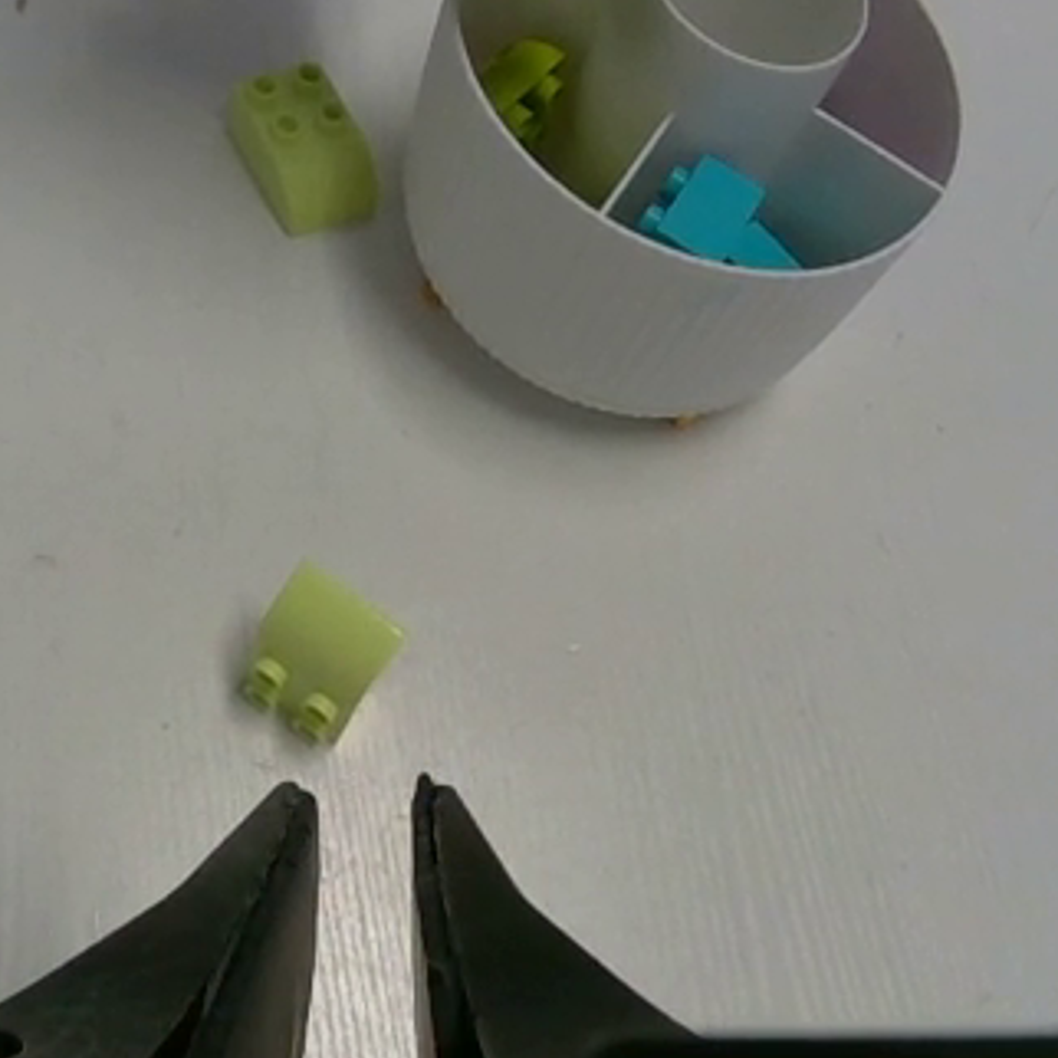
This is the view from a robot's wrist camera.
Give me the width of the lime-green lego @ 297,136, please. (Unit: centimetres) Answer in a sentence.
I'd estimate 3.5 centimeters.
How long is it, the lime-green lego @ 297,136 (centimetres)? Tell me briefly.
5.0 centimeters or so.
At what distance from the camera does the lime-green lego @ 297,136 appear (centimetres)? Tell me briefly.
Around 39.8 centimeters.
